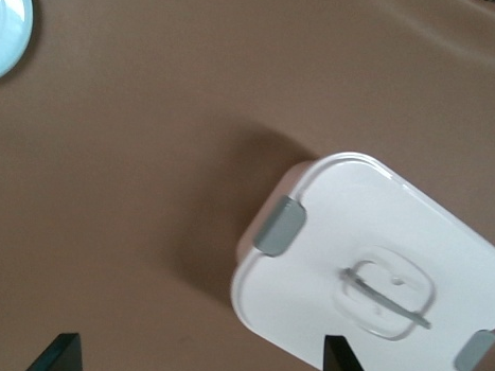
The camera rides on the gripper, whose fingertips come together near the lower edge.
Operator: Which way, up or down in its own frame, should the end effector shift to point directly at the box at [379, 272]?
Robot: The gripper should go down.
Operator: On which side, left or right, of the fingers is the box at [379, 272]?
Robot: From what I can see, right.
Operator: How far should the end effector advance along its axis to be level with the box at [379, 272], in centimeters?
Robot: About 30.6 cm.
